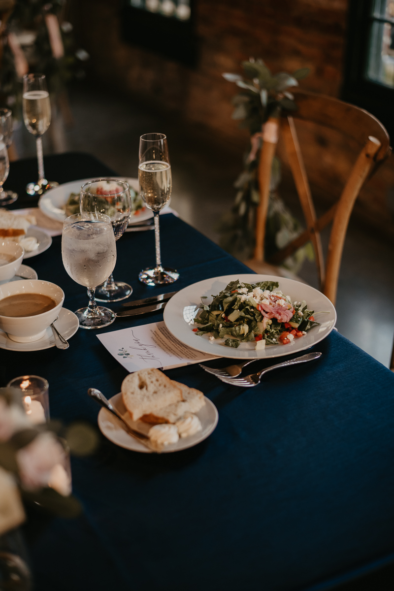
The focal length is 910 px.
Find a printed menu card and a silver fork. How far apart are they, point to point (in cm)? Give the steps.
Printed menu card: at (149, 348), depth ~ 136.3 cm
Silver fork: at (258, 376), depth ~ 128.7 cm
Gap in the image plane ~ 16.1 cm
Depth gap = 136.3 - 128.7 = 7.6 cm
Distance = sqrt(gap in the image plane**2 + depth gap**2) = sqrt(16.1**2 + 7.6**2) = 17.8 cm
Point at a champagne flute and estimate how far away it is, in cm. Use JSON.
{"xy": [156, 197], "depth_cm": 156.3}
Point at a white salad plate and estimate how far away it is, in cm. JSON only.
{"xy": [246, 350], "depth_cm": 132.9}
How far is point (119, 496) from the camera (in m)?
1.116
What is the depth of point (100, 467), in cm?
115.5
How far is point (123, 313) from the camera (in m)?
1.454
